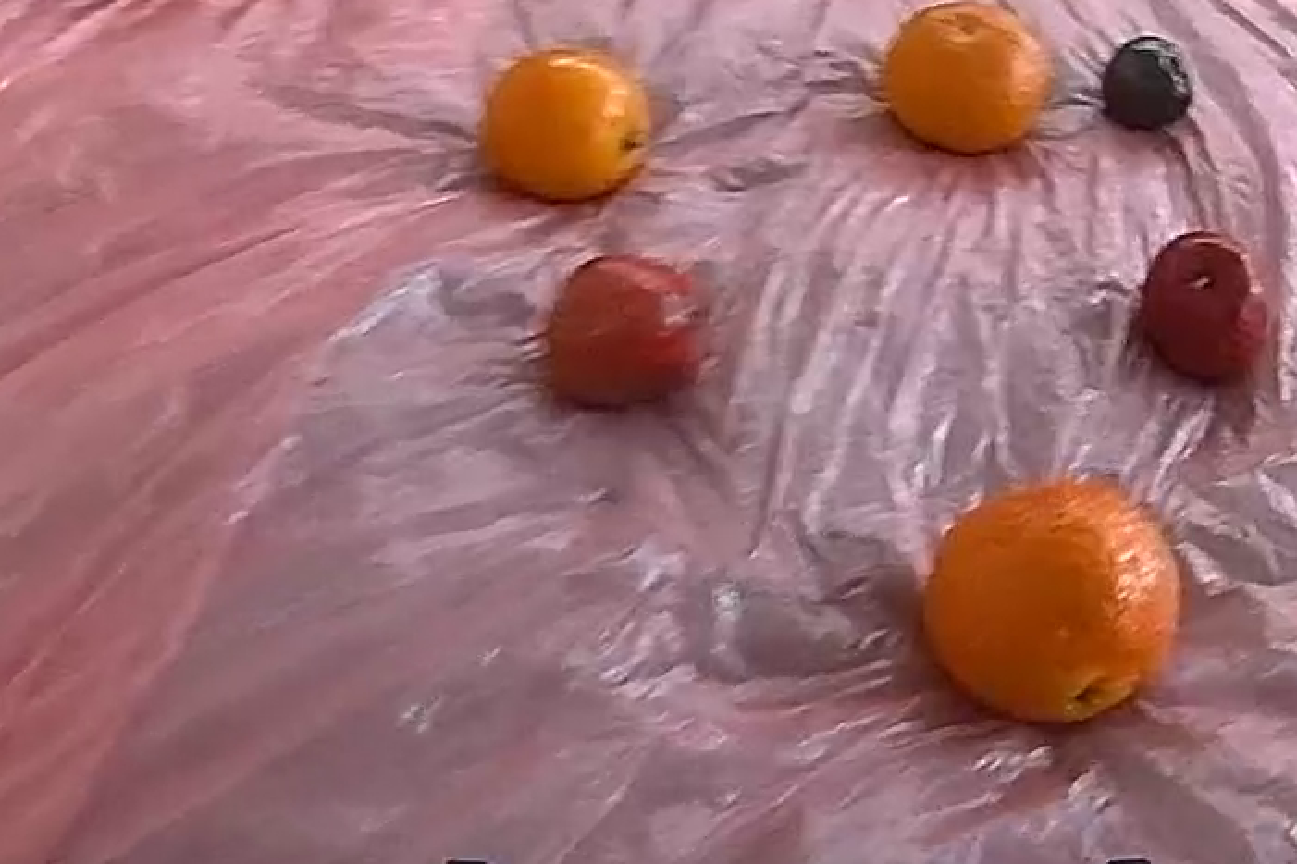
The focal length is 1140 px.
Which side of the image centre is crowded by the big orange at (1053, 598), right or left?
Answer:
right
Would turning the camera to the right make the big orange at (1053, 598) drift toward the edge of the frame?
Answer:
no
